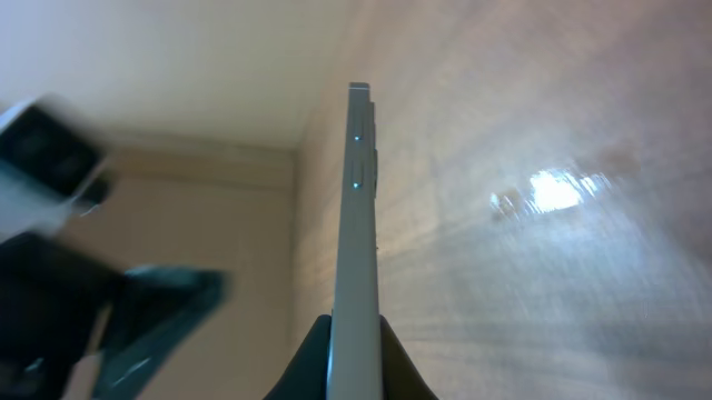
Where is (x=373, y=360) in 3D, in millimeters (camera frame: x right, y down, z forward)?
(4, 30, 66)

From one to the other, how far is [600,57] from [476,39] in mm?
108

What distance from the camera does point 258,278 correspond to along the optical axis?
0.819m

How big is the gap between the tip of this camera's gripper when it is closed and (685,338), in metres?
0.128

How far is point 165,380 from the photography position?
70.3cm

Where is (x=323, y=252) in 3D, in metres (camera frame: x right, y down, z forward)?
(-0.050, 0.091, 0.616)

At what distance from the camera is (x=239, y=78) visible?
69.0 cm

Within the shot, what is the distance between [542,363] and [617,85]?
142 millimetres

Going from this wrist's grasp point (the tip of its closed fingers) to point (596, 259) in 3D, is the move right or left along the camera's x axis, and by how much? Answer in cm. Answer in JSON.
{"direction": "right", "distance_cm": 11.2}

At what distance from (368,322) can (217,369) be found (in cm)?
79.1

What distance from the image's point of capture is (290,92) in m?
0.741

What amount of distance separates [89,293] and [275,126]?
28.17 inches

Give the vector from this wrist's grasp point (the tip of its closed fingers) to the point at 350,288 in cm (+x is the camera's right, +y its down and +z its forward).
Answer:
(0.0, -1.6, -1.7)

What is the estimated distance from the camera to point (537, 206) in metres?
0.198

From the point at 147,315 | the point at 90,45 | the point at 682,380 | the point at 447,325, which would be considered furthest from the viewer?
the point at 90,45

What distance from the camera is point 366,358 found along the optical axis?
66 millimetres

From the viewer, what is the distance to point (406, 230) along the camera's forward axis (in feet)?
1.122

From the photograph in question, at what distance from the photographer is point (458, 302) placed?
10.14 inches

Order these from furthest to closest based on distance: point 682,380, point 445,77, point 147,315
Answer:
point 445,77, point 147,315, point 682,380

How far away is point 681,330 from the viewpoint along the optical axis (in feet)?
0.432

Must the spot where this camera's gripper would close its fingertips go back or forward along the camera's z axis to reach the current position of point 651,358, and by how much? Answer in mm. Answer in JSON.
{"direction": "forward", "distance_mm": 45}

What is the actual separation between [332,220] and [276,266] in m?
0.323

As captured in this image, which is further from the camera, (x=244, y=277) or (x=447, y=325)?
(x=244, y=277)

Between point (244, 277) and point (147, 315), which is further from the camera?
point (244, 277)

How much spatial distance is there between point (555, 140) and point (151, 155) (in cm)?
90.8

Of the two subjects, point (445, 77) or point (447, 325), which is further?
point (445, 77)

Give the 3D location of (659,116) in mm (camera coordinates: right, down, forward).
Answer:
(124, -34, 144)
